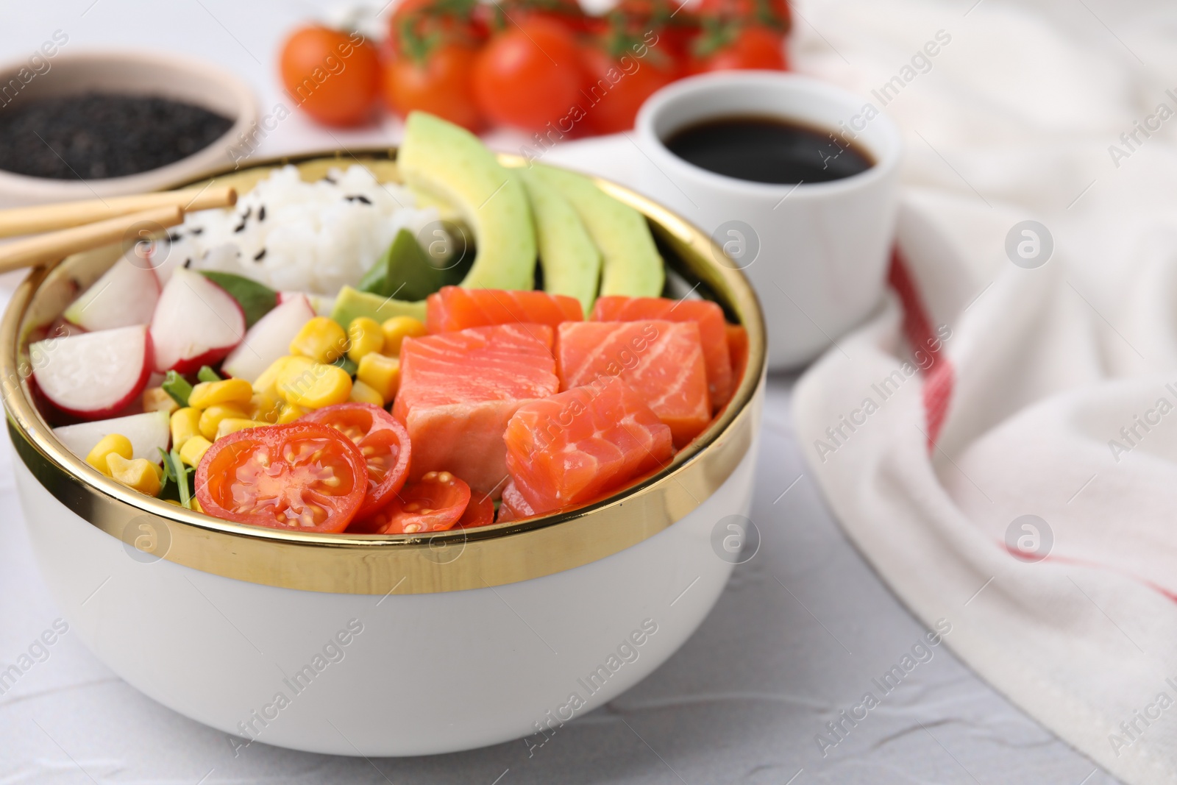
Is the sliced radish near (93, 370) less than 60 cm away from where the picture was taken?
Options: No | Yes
Yes
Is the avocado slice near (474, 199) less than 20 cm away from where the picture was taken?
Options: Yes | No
No
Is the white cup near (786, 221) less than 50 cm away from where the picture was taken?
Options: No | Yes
Yes
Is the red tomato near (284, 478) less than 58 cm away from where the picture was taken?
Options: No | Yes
Yes
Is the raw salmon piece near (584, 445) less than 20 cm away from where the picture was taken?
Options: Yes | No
No
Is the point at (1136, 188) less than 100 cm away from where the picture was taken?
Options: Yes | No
Yes
